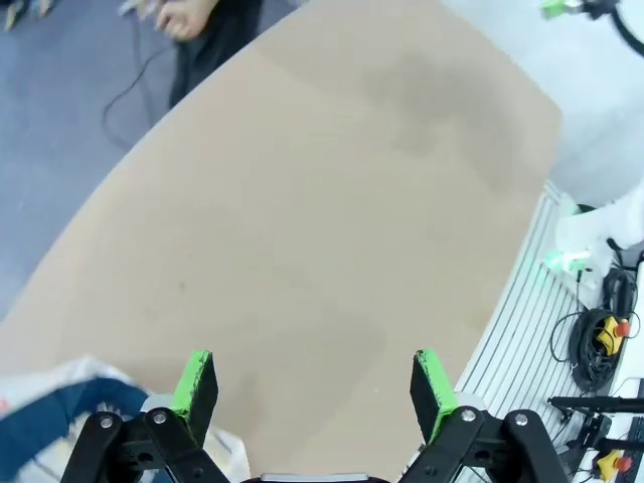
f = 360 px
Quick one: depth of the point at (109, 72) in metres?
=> Approximately 1.325m
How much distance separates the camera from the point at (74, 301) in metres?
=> Approximately 0.429m
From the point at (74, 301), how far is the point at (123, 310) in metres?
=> Approximately 0.080m
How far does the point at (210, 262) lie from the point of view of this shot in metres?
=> Approximately 0.492m
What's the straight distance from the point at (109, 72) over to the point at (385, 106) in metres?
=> Approximately 1.464m
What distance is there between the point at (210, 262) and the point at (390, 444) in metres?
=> Approximately 0.382m
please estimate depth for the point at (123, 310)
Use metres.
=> Approximately 0.447m
